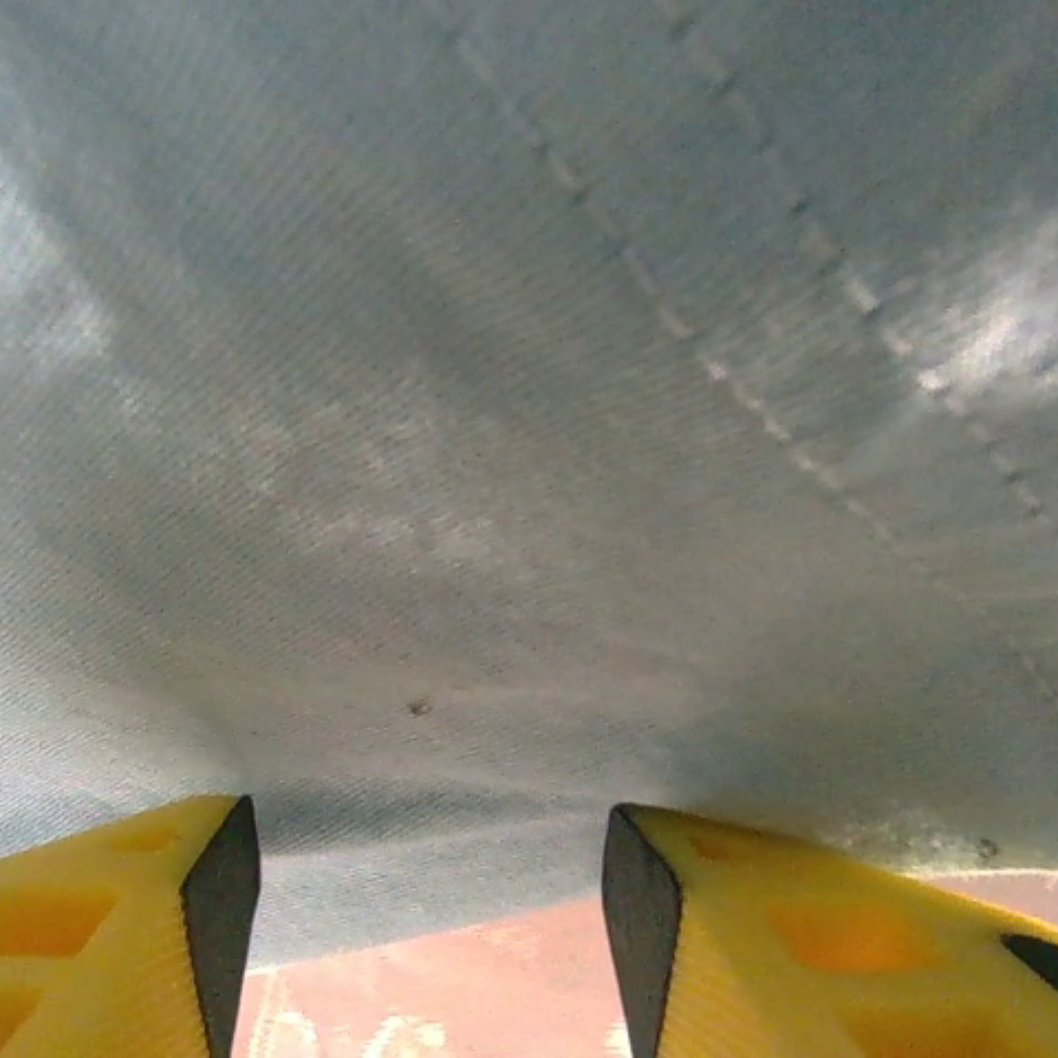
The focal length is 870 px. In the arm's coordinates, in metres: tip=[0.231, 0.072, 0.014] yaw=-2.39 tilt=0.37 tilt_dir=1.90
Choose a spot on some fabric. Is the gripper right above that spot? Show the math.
Fabric: at (441, 428)
Where the gripper would land: (435, 825)
Gap right in the picture ≈ 0.000 m
Gap up in the picture ≈ 0.056 m
Picture right, in the arm's axes = (cos(yaw), sin(yaw)) = (cos(-2.39), sin(-2.39)) = (-0.731, -0.683)
Picture up, in the arm's axes = (-sin(yaw), cos(yaw)) = (0.683, -0.731)
Move = gap right × picture right + gap up × picture up = 0.000 × (-0.731, -0.683) + 0.056 × (0.683, -0.731) = (0.038, -0.041) m
New position = tip + move = (0.231, 0.072) + (0.038, -0.041) = (0.269, 0.031) m
Length of the move = √(0.038² + (-0.041)²) = 0.056 m
Lined up (within 0.02 m)? 0.056 ≥ 0.02, so no
